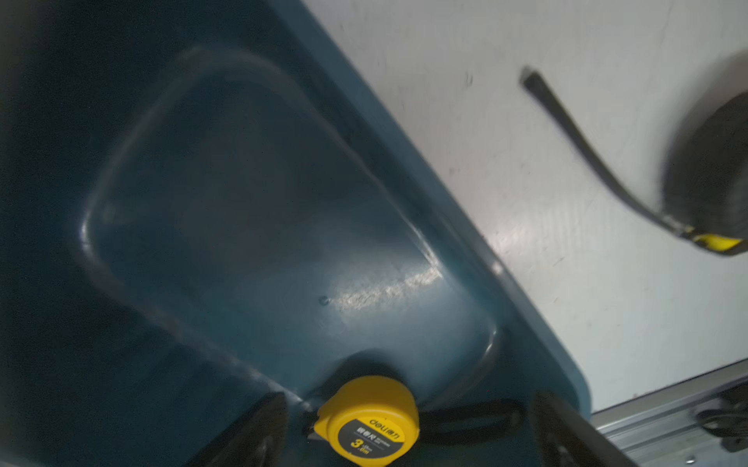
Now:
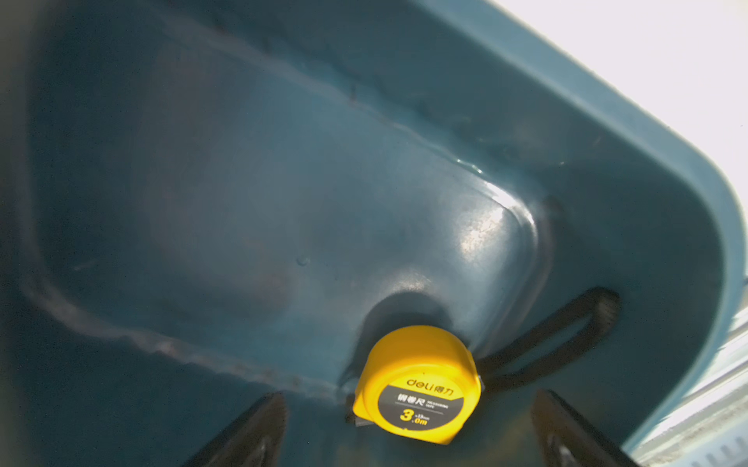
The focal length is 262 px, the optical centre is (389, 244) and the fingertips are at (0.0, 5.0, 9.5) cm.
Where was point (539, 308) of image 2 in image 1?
[472, 391]
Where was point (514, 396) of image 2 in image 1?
[438, 450]
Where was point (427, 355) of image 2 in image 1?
[390, 405]
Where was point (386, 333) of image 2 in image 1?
[361, 375]
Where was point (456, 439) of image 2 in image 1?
out of view
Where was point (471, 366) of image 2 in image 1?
[416, 421]
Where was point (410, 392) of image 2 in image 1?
[368, 428]
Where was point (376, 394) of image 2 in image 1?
[342, 422]
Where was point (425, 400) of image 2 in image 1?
[375, 437]
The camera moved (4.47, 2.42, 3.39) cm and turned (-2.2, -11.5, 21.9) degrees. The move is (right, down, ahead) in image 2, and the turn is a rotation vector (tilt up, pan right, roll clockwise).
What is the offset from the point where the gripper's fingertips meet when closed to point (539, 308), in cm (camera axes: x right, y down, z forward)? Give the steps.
Same point in image 1: (472, 391)
Lens distortion: small, but non-square pixels can throw off triangulation
Depth ≈ 12.9 cm
Right of the camera ≈ 7.3 cm
Down from the camera ≈ 2.9 cm
From the fingertips = (right, down, depth) − fingertips = (7.3, 2.9, 12.9) − (0.0, 5.0, 9.5) = (7.3, -2.1, 3.4) cm
Would the fingertips close on that exact spot? no
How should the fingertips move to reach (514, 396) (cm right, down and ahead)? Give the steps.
Same point in image 1: (438, 450)
Lens distortion: small, but non-square pixels can throw off triangulation
Depth ≈ 12.7 cm
Right of the camera ≈ 6.0 cm
Down from the camera ≈ 6.9 cm
From the fingertips = (right, down, depth) − fingertips = (6.0, 6.9, 12.7) − (0.0, 5.0, 9.5) = (6.0, 1.9, 3.2) cm
Would the fingertips close on that exact spot? no
